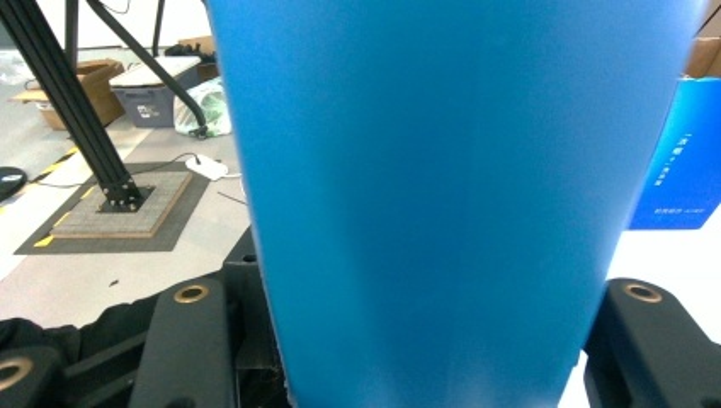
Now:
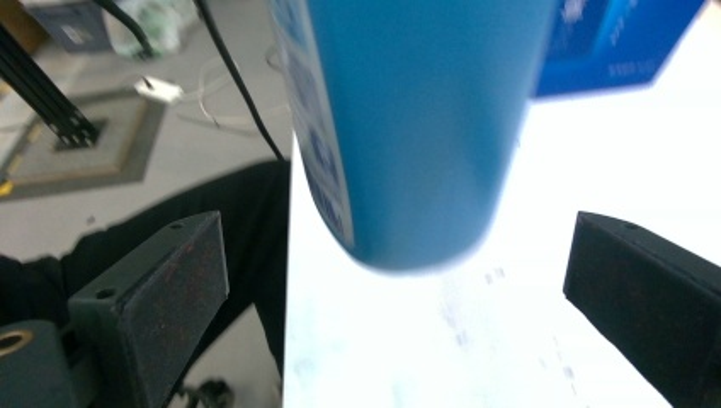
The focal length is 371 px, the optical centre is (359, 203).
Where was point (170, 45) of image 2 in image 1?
[225, 129]
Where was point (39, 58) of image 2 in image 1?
[111, 129]
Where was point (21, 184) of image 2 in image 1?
[61, 239]
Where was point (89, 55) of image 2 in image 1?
[153, 130]
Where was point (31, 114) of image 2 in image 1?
[90, 176]
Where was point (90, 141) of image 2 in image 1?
[134, 207]
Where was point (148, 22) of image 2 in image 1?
[210, 108]
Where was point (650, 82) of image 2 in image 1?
[700, 229]
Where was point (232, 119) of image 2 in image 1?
hidden
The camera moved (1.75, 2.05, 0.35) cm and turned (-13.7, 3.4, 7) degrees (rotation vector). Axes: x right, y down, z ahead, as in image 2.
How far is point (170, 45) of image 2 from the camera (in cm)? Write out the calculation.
Same point in image 1: (225, 129)
Lens distortion: small
With the camera's turn undone = (225, 129) rotated by (13.7, -3.4, -7) degrees = (173, 48)
Parallax in x = 173 - 170 = 3 px, too small to triangulate
Estimated depth: about 193.9 cm
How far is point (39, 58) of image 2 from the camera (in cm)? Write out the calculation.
Same point in image 1: (111, 129)
Lens distortion: small
With the camera's turn undone = (111, 129) rotated by (13.7, -3.4, -7) degrees = (44, 62)
Parallax in x = 44 - 39 = 5 px, too small to triangulate
Estimated depth: about 200.2 cm
